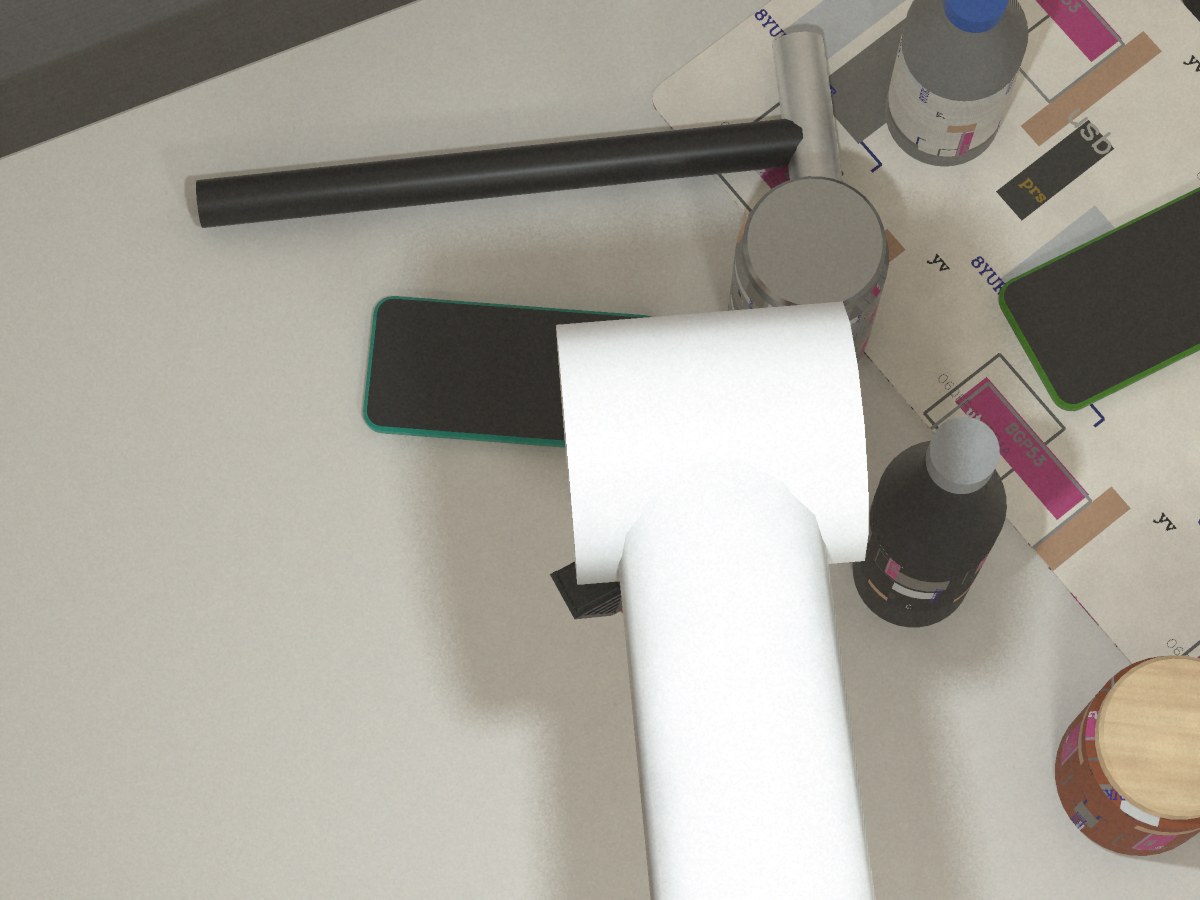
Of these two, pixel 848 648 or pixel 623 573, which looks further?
pixel 848 648

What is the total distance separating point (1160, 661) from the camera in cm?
135.2

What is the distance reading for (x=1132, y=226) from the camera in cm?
152.8

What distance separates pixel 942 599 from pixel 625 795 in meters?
0.185

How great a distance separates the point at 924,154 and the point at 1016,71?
0.306 feet

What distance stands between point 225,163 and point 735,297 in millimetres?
291

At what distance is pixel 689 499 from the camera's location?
103.8 centimetres

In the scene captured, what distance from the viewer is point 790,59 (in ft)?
5.037

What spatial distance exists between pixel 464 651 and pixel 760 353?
46.5 cm

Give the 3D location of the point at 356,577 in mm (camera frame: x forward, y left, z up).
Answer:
(1493, 123, -64)

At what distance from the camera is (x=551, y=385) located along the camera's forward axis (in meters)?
1.510

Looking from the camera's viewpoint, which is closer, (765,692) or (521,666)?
(765,692)

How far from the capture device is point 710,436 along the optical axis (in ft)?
3.425

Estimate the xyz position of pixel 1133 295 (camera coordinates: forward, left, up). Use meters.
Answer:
(1.519, -0.273, 0.079)

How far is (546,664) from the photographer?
1.481m

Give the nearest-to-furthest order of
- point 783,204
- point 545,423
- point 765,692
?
point 765,692
point 783,204
point 545,423

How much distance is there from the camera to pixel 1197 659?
1354 millimetres
